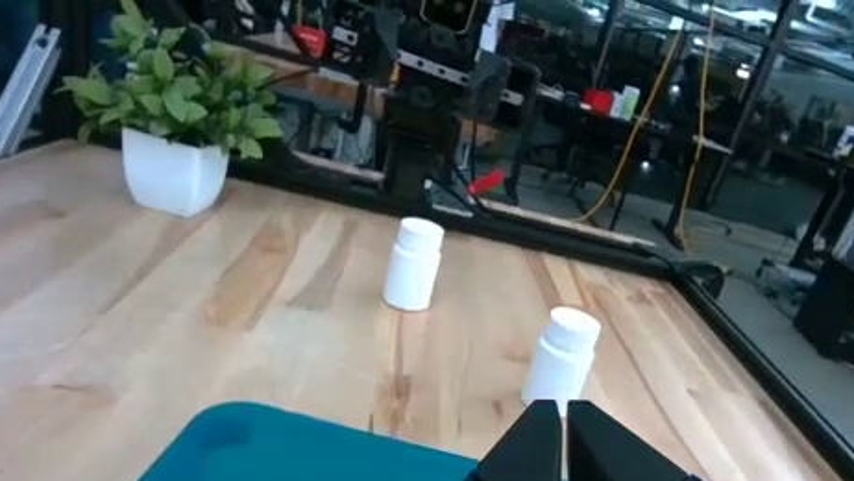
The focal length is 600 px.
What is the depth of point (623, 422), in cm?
44.4
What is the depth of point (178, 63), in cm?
47.9
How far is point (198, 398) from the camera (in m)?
0.335
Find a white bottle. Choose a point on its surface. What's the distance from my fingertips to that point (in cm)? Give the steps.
Where the fingertips would meet: pixel (574, 431), depth ~ 10.9 cm
White bottle: pixel (413, 274), depth ~ 49.4 cm
Ahead = object depth - fingertip depth = 49.4 - 10.9 = 38.5 cm
Right of the fingertips ~ -9.5 cm
Down from the fingertips ~ -6.3 cm
Distance = sqrt(ahead**2 + right**2 + down**2) = sqrt(38.5**2 + (-9.5)**2 + (-6.3)**2) = 40.2 cm
